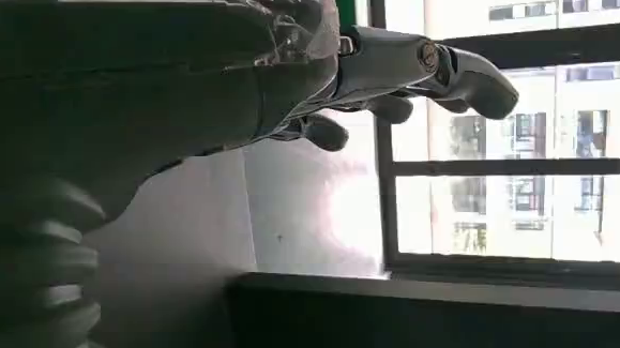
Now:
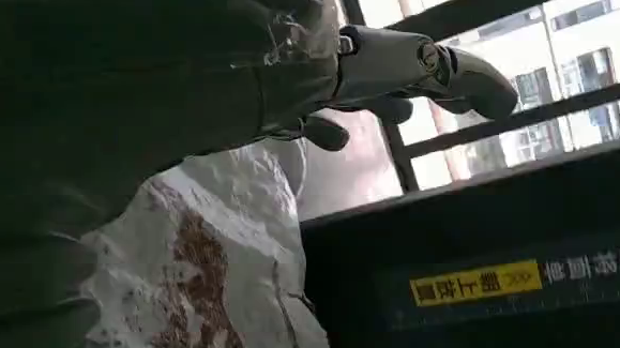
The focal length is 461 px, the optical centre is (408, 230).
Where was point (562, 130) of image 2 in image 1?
[547, 188]
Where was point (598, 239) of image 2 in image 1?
out of view
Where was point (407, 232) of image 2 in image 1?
[370, 322]
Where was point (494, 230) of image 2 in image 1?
[449, 344]
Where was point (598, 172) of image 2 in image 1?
[552, 323]
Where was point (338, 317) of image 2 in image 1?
out of view
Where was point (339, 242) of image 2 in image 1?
[306, 311]
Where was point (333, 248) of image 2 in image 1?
[298, 315]
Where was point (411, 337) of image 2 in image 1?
out of view
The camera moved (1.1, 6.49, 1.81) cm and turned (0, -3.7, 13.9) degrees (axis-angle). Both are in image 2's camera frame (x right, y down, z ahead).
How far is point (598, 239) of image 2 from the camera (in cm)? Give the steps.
In image 1: out of view, so can't triangulate
Estimated depth ≈ 26.8 cm
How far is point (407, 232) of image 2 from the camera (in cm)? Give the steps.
In image 1: (370, 322)
Lens distortion: small
Corrected for the turn = (370, 322) rotated by (0, 3.7, -13.9) degrees = (423, 325)
Disparity in y = 325 - 232 = 93 px
Pixels from centre = 325 - 230 = 95 px
Depth = (focal length * move down - pixels from centre * move ahead) / disparity = (461 * 6.49 - 95 * 1.81) / 93 = (2991.89 - 171.95) / 93 = 2819.94 / 93 = 30.3 cm
